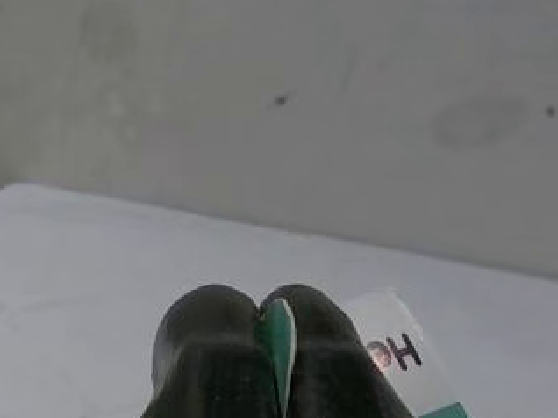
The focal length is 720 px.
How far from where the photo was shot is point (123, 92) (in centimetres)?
68.1

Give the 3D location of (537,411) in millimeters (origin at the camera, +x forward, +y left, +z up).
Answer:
(396, -141, -111)

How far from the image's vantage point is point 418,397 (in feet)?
0.35

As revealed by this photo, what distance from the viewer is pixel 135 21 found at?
26.23 inches

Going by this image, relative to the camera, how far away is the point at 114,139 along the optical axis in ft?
2.27

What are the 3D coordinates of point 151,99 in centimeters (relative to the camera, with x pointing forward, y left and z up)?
(68.3, 12.3, 10.4)

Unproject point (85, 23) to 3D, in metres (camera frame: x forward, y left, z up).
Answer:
(0.665, 0.183, 0.173)

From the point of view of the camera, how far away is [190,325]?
0.09 meters

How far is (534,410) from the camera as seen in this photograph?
1.305 feet

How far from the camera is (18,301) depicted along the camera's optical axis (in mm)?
394

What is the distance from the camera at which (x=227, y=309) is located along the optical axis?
0.09 m

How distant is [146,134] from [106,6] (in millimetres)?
124

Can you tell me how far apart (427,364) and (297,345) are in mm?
40

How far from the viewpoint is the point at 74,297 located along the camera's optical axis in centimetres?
41.8
